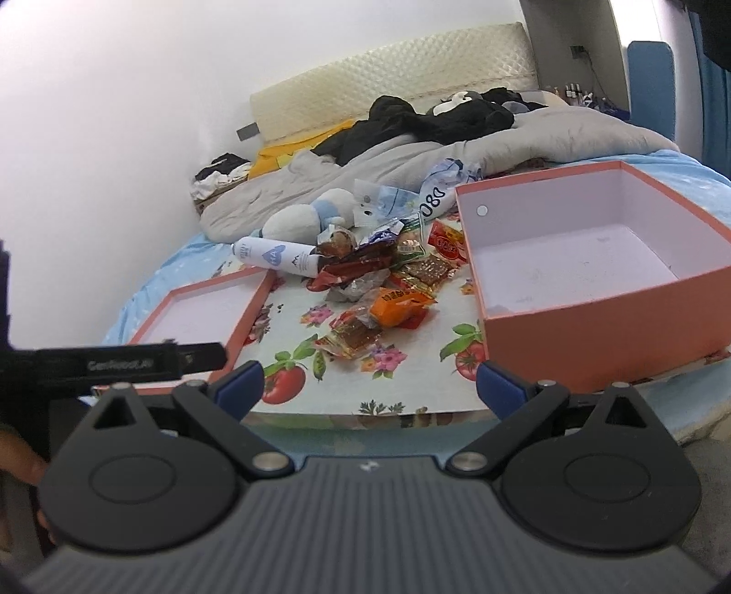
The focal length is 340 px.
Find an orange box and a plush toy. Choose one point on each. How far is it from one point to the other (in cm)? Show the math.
Orange box: at (602, 275), depth: about 39.6 cm
Plush toy: at (298, 223), depth: about 67.7 cm
Offset in the image plane: about 48.6 cm
Depth offset = 67.7 - 39.6 = 28.1 cm
Total distance = sqrt(offset in the image plane^2 + depth offset^2) = sqrt(48.6^2 + 28.1^2) = 56.1 cm
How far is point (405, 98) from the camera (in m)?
1.809
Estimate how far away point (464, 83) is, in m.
1.708
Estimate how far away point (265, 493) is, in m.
0.046
